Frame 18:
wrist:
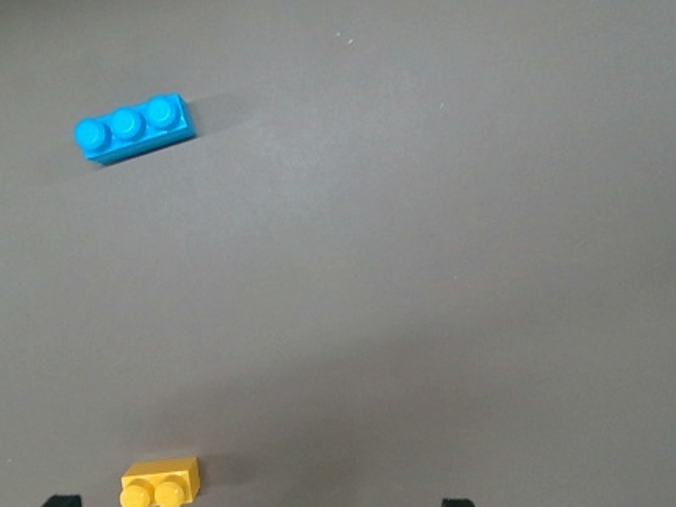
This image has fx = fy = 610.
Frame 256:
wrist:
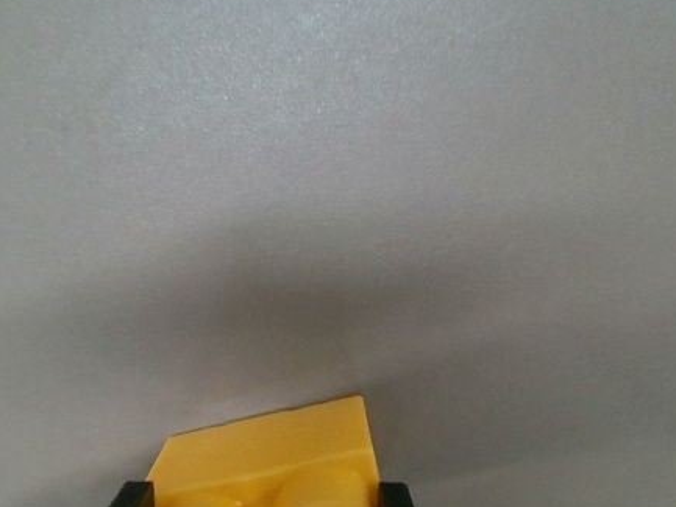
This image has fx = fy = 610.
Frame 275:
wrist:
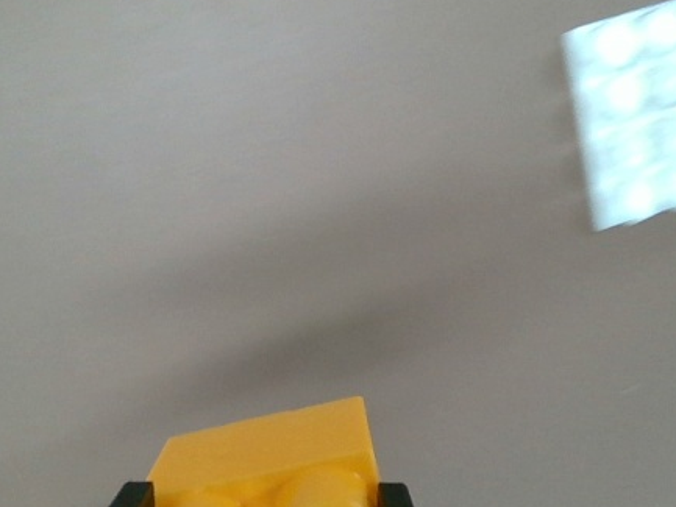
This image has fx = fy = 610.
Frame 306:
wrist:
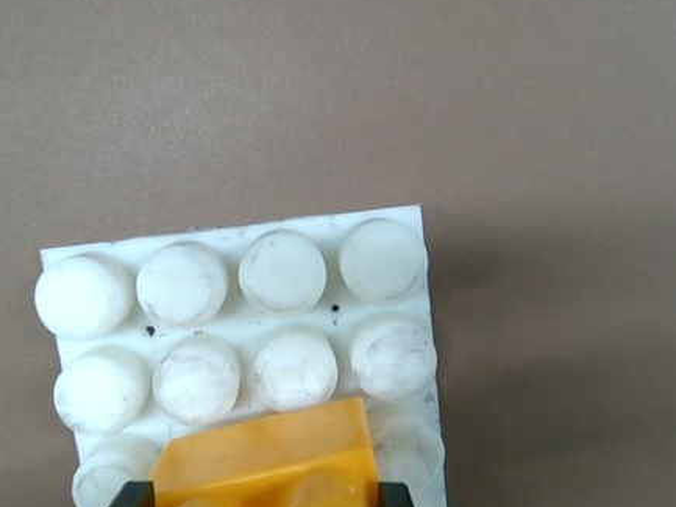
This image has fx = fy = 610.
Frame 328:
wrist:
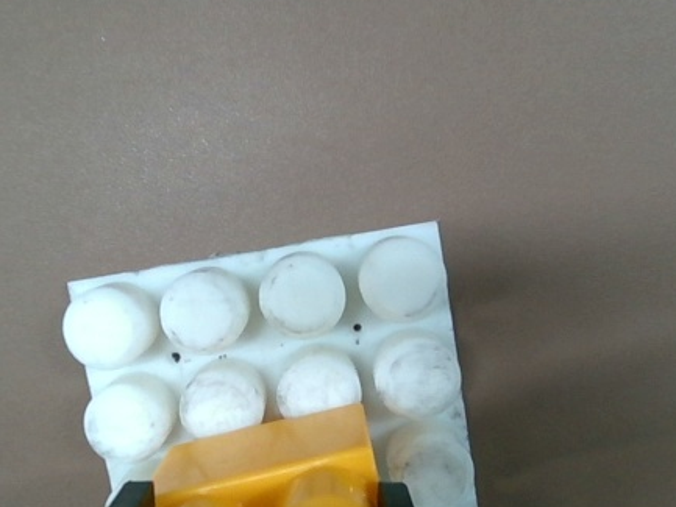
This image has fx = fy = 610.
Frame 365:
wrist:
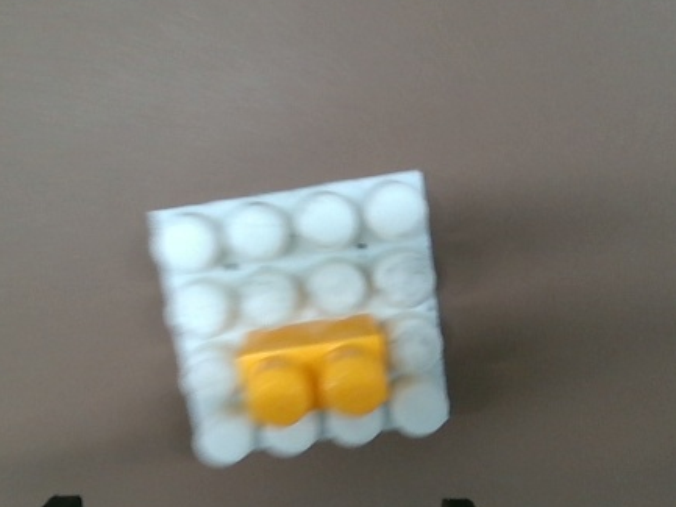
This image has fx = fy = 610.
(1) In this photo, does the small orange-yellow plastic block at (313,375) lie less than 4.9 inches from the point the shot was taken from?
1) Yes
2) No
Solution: 2
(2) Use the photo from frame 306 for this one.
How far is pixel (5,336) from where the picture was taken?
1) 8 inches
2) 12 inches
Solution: 1
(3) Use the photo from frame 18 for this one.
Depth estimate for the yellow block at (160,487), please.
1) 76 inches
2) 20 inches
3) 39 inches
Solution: 2
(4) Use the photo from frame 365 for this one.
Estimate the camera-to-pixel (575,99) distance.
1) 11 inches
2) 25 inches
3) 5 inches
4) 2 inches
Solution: 1
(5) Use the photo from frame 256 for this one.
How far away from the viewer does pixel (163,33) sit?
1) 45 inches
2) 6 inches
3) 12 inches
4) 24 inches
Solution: 2
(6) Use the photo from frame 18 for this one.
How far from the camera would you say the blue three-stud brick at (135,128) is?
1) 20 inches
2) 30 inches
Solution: 1
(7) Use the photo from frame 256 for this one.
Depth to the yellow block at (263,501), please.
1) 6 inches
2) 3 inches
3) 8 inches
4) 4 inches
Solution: 1
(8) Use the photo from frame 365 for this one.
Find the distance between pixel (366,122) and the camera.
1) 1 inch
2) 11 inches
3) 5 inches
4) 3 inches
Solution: 2
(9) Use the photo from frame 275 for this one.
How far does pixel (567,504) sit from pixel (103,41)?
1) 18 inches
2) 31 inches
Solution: 1
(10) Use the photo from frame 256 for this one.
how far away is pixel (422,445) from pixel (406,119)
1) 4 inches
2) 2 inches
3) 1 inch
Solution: 1
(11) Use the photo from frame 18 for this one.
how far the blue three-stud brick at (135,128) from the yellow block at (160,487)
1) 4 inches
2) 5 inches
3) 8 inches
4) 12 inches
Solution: 4
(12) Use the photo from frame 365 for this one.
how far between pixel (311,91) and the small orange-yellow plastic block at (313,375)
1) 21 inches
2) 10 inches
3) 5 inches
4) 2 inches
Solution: 3
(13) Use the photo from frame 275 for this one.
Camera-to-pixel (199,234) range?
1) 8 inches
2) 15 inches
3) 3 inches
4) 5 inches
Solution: 2
